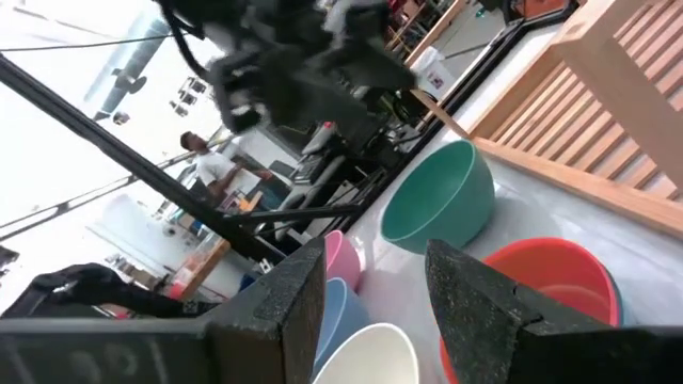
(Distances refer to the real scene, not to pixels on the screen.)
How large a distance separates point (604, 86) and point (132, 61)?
427.1 centimetres

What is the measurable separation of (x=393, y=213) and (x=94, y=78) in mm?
4037

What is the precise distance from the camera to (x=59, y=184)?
136.16 inches

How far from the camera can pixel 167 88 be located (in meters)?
3.763

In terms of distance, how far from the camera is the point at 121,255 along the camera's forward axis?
3.761 metres

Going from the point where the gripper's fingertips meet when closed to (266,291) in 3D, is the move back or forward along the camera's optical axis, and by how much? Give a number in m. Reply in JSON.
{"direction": "back", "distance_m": 0.039}

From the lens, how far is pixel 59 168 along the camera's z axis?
11.262 feet

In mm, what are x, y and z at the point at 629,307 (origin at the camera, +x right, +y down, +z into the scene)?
(174, 69, 211)

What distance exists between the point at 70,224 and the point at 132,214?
0.576 meters

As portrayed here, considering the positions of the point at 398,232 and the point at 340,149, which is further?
the point at 340,149

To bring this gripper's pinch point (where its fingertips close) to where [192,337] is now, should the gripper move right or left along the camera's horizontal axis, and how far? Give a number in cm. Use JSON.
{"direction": "left", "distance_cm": 2.7}

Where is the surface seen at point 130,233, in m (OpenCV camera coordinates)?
(-2.459, 0.433, 3.908)

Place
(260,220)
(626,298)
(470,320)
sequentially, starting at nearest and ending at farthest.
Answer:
(470,320) → (626,298) → (260,220)

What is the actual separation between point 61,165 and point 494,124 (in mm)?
4281

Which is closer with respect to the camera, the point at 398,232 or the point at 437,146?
the point at 398,232

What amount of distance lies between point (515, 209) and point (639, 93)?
24.7cm

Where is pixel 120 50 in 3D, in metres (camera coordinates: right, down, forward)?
(-2.285, -1.459, 3.449)

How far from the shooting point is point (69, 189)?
11.680 feet

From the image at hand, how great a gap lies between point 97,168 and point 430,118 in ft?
13.764

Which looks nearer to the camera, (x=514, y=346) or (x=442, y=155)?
(x=514, y=346)

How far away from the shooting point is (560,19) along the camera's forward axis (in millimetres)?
559

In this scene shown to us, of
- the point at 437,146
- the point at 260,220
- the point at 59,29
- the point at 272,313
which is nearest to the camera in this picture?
the point at 272,313

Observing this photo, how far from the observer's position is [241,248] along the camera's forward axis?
0.809 m

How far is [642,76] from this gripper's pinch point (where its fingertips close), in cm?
11.5

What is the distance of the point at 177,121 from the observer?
381.5 cm

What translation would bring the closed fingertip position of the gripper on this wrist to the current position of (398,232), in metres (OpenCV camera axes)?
(0.056, 0.029, 0.332)

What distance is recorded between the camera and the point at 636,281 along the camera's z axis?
0.218 m
